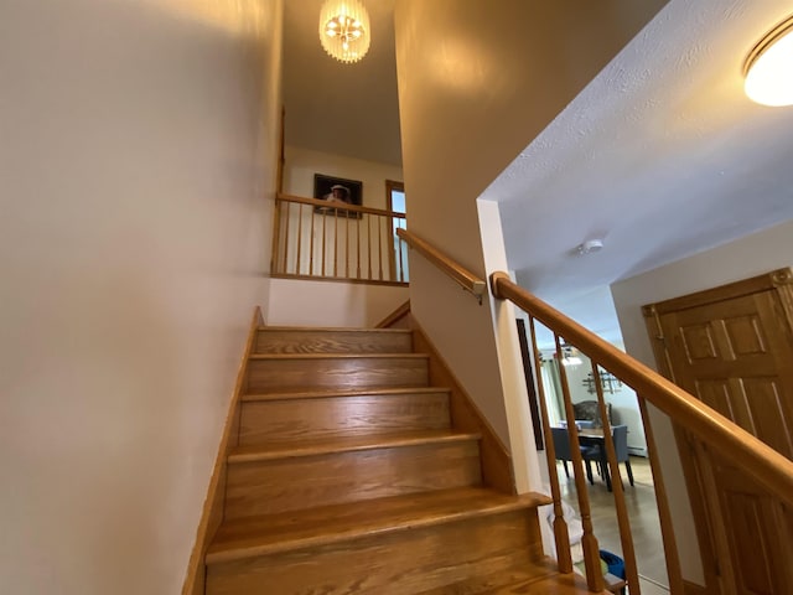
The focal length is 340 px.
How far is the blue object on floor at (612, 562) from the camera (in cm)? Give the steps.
Opposite edges: (599, 550), (624, 580)
True size ≈ 24.1 cm
Size in pixels = √((624 − 599)² + (580 − 550)²) = 39 px
Distance from the camera = focal length × true size / size in pixels = 340 × 24.1 / 39 = 210.1 cm
